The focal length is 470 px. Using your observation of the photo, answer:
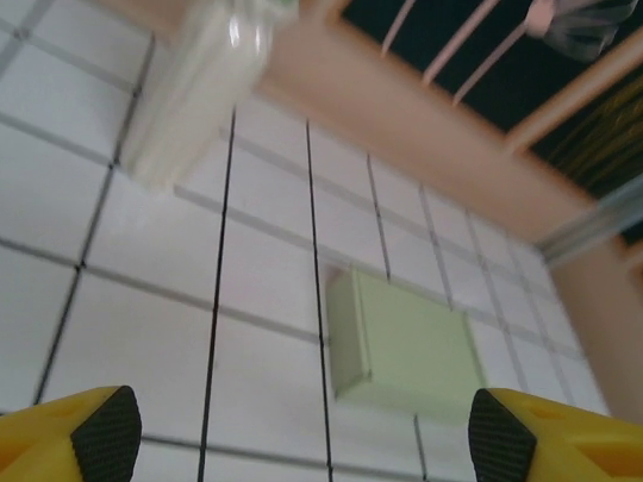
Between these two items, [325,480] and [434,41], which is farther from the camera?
[434,41]

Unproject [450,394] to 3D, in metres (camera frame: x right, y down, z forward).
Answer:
(0.109, 0.129, 0.402)

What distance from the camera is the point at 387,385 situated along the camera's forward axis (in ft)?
1.192

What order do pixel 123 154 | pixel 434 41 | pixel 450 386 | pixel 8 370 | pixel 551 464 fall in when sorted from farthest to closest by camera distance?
1. pixel 434 41
2. pixel 450 386
3. pixel 123 154
4. pixel 8 370
5. pixel 551 464

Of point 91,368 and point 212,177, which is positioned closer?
point 91,368

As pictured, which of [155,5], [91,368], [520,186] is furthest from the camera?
[520,186]

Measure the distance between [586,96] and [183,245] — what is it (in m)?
0.569

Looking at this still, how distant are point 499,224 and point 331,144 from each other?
0.359 m

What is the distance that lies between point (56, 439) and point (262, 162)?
1.420ft

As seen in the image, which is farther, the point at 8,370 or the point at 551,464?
the point at 8,370

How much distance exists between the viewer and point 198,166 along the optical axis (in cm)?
42.3

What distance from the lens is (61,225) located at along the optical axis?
308 mm

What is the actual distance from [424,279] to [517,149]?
284 mm

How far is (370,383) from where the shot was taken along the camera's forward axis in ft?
1.172

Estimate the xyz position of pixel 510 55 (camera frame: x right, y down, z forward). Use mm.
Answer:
(230, -227, 582)

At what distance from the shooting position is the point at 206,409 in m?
0.303

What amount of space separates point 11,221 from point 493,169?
64.1 centimetres

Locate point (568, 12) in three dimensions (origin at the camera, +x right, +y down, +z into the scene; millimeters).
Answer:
(282, -261, 546)

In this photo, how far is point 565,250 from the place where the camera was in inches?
33.26

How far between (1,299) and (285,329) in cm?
20.0

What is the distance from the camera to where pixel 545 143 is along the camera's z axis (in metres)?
0.695

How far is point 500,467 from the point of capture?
0.083 metres

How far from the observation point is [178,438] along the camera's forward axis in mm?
282
